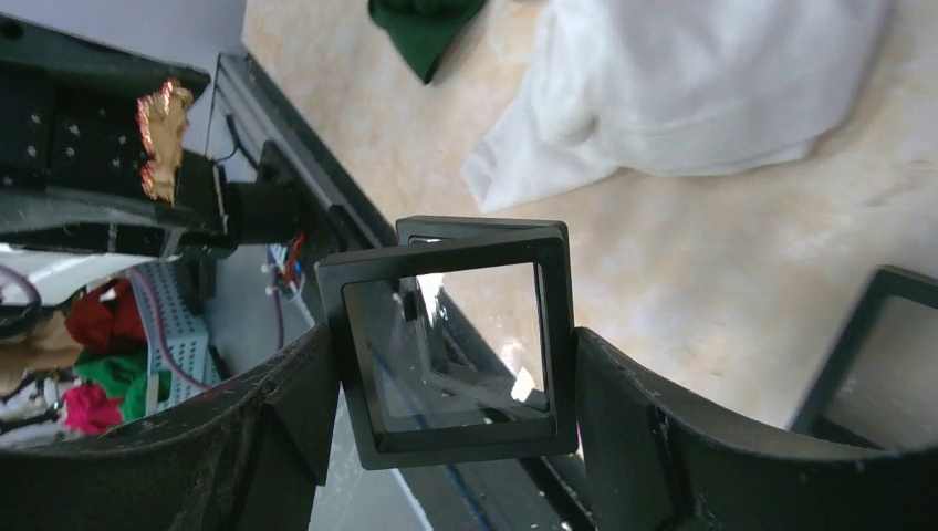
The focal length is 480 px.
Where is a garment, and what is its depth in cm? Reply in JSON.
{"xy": [678, 87], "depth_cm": 16.1}
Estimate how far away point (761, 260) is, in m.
0.195
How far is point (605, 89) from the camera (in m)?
0.173
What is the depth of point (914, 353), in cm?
16.1
